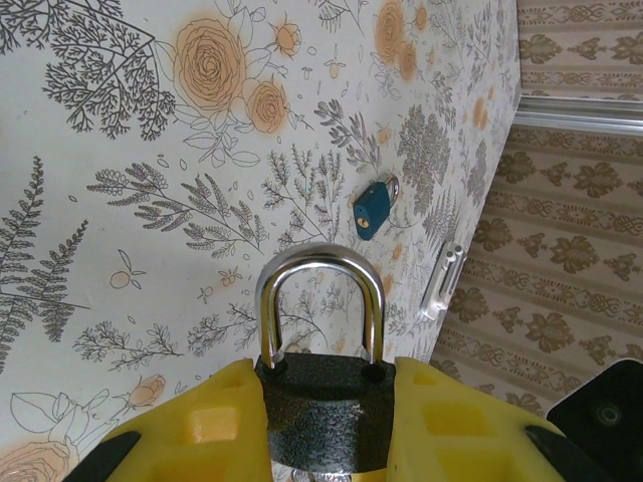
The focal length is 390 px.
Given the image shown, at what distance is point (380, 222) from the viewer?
0.337 meters

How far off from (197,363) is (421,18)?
321 mm

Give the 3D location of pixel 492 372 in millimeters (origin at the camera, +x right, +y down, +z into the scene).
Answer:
(290, 225, 671)

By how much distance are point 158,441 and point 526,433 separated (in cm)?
5.8

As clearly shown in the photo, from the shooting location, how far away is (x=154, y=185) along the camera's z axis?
0.171 metres

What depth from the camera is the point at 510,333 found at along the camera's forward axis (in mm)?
677

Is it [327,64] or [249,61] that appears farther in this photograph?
[327,64]

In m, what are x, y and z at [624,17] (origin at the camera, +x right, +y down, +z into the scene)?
(0.407, -0.305, 0.528)

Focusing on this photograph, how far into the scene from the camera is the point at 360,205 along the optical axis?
1.028 ft

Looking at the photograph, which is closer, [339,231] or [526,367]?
[339,231]

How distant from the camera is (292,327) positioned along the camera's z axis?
0.292m

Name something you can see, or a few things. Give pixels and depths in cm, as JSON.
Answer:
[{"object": "silver shackle", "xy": [319, 259], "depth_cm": 7.4}, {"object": "black padlock", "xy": [322, 416], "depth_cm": 7.6}, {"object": "small blue padlock", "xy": [372, 210], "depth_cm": 32.0}]

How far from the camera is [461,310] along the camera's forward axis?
725 millimetres

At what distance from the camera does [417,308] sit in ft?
1.757

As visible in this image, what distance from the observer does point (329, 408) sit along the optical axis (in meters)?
0.076

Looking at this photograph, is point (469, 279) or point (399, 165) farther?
point (469, 279)

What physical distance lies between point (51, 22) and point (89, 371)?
0.443ft

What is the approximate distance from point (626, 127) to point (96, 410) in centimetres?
85.2
